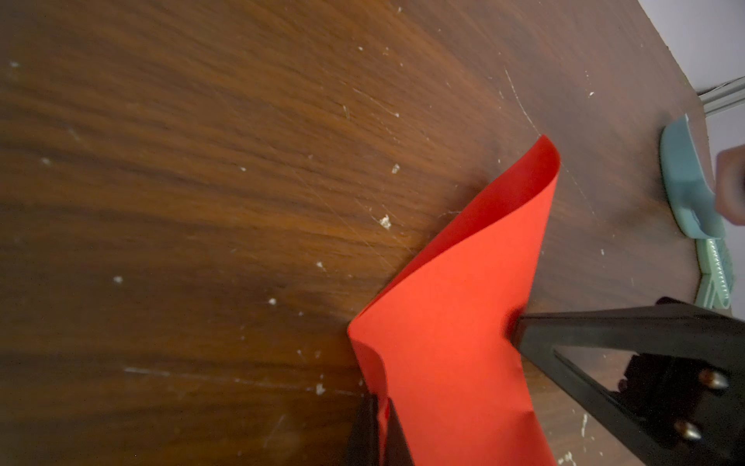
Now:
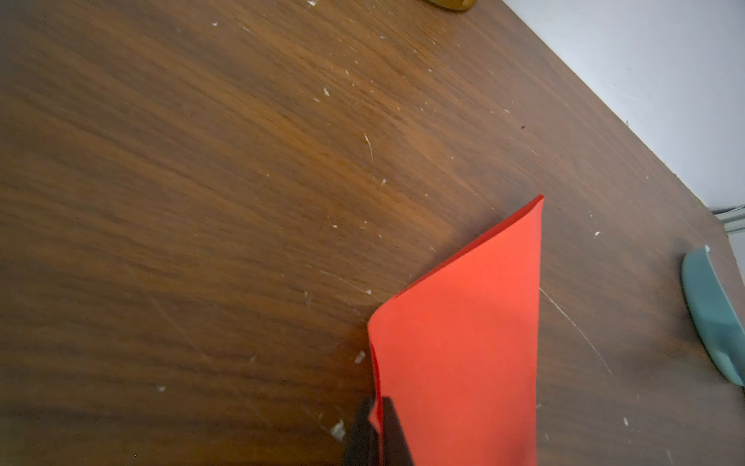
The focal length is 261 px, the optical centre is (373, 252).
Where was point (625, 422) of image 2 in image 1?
[602, 252]
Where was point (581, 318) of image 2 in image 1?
[573, 166]
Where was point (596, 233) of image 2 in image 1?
[590, 93]
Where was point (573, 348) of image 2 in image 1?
[565, 189]
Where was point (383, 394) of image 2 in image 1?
moved
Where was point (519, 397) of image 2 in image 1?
hidden
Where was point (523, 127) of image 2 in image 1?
out of view
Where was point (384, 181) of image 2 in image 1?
[398, 7]
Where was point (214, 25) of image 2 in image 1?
out of view
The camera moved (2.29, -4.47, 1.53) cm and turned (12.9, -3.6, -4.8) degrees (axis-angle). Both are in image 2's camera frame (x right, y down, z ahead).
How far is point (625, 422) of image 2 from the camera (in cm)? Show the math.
Same point in image 1: (602, 252)
Lens distortion: small, but non-square pixels can throw off triangulation
Estimated depth ≈ 17.0 cm
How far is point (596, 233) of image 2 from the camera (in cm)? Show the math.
Same point in image 1: (590, 93)
Lens distortion: small, but non-square pixels can throw off triangulation
Estimated depth ≈ 21.9 cm
